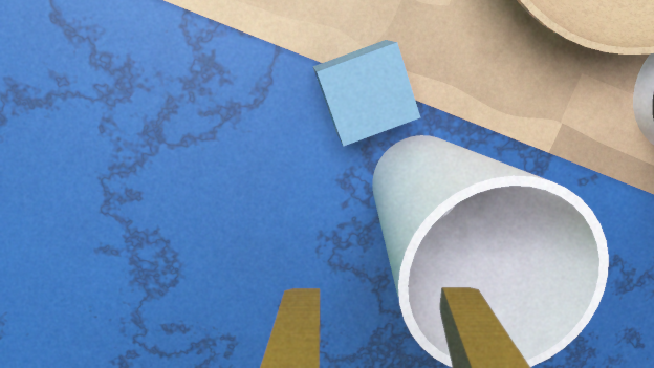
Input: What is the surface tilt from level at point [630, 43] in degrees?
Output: 74°
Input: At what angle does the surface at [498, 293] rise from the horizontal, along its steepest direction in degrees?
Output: 85°
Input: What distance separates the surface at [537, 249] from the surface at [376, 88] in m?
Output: 0.091 meters
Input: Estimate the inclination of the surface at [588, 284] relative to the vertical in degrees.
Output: 5°
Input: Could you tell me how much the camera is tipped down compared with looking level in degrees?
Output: 73°
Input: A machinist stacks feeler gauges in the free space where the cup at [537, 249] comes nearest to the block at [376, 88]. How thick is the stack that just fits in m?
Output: 0.012 meters
